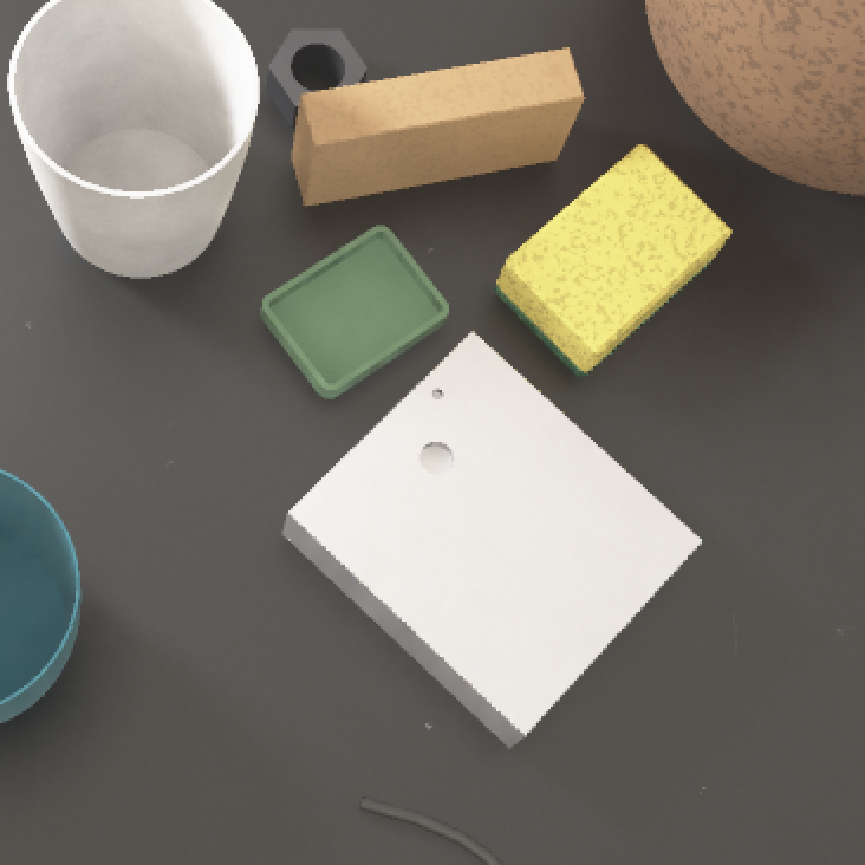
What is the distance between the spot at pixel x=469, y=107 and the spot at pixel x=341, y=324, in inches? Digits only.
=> 4.3
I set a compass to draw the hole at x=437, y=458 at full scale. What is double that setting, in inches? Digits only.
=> 0.6
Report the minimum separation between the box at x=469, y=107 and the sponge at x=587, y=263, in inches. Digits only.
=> 1.0
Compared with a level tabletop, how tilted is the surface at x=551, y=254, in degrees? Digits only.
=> 0
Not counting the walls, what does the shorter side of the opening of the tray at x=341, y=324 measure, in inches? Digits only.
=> 1.8
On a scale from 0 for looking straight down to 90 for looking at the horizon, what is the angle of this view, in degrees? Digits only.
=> 21
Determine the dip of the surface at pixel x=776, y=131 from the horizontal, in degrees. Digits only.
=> 78
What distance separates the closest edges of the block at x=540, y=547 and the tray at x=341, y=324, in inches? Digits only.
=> 0.7
